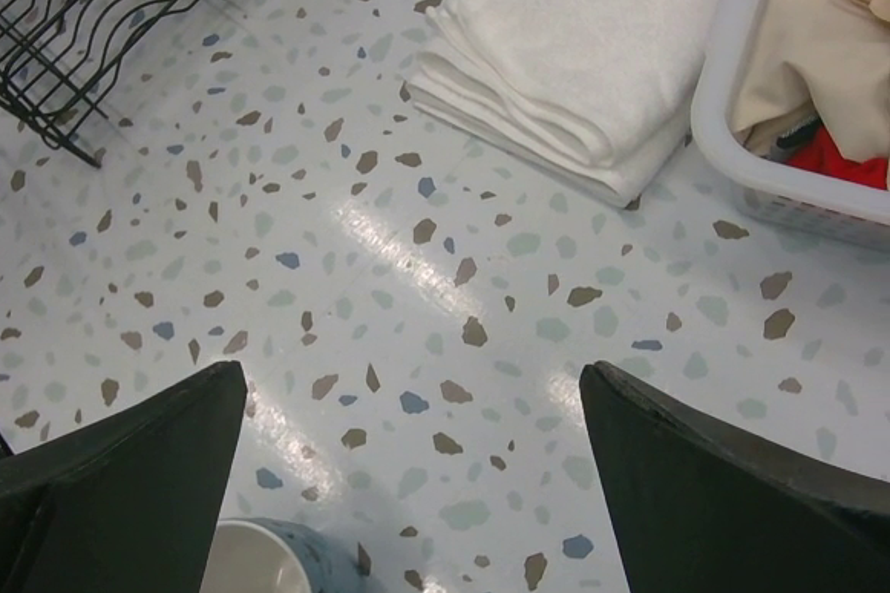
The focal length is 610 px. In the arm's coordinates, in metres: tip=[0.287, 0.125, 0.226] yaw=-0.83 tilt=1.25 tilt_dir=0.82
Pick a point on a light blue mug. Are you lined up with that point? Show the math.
Light blue mug: at (282, 592)
Spot straight below the gripper: (504, 464)
Error right in the image ≈ -0.133 m
Error up in the image ≈ -0.070 m
Image right, in the arm's axes = (cos(yaw), sin(yaw)) = (cos(-0.83), sin(-0.83)) = (0.675, -0.738)
Image up, in the arm's axes = (-sin(yaw), cos(yaw)) = (0.738, 0.675)
Move = error right × image right + error up × image up = -0.133 × (0.675, -0.738) + (-0.070) × (0.738, 0.675) = (-0.141, 0.051) m
New position = tip + move = (0.287, 0.125) + (-0.141, 0.051) = (0.146, 0.176) m
Distance to move = √((-0.141)² + 0.051²) = 0.150 m
Lined up (within 0.02 m)? 0.150 ≥ 0.02, so no
